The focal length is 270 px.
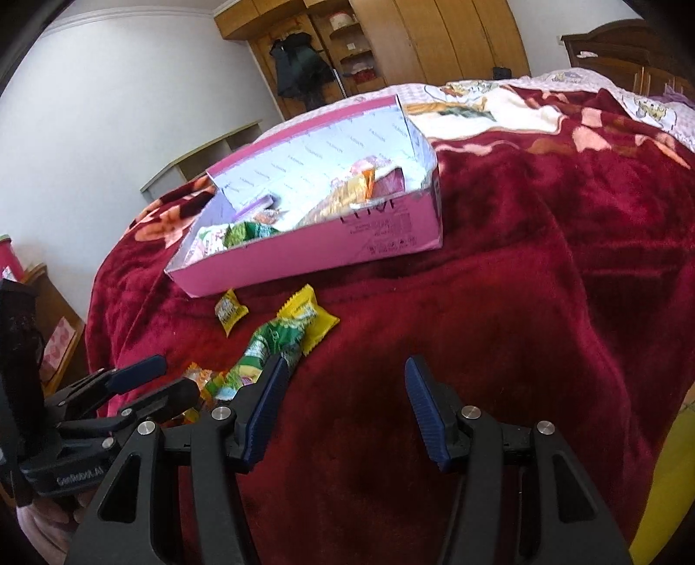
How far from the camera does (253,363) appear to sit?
13.8cm

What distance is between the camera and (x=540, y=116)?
32.7 cm

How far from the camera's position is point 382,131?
10.34 inches

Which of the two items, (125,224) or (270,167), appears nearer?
(270,167)

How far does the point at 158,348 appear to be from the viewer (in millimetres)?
243

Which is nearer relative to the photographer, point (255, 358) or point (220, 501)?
point (220, 501)

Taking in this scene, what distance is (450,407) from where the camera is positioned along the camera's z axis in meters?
0.078

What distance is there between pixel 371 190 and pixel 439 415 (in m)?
0.152

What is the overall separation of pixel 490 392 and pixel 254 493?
0.430ft

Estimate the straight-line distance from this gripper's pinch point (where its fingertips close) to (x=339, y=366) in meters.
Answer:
0.025

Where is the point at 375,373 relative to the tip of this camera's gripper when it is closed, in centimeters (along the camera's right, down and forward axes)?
(1.3, 0.7, 0.9)

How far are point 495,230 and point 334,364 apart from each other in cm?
14.2

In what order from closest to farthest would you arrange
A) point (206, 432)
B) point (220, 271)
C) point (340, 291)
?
1. point (206, 432)
2. point (340, 291)
3. point (220, 271)

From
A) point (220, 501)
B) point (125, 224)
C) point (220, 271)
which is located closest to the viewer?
point (220, 501)

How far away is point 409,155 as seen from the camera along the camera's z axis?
0.285 metres

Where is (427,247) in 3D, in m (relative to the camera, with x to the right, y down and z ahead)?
(0.058, -0.033, 0.189)

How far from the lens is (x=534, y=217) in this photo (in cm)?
14.3

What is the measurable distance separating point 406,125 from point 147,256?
47.4 cm

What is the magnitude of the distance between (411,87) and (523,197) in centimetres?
93.7

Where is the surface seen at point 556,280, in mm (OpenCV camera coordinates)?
(109, -6, 109)

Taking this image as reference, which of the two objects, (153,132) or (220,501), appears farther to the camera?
(153,132)

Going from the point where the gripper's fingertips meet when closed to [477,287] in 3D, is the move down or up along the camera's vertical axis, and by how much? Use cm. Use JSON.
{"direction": "up", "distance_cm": 3.9}

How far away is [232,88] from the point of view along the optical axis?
2.008 metres

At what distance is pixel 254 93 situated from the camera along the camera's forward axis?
2.360 meters

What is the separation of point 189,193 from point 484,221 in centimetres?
63.5

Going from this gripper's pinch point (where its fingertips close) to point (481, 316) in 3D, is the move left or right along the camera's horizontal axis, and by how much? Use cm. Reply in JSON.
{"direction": "right", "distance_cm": 6.6}

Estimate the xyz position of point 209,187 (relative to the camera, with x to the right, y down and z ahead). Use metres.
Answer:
(-0.318, -0.240, 0.519)
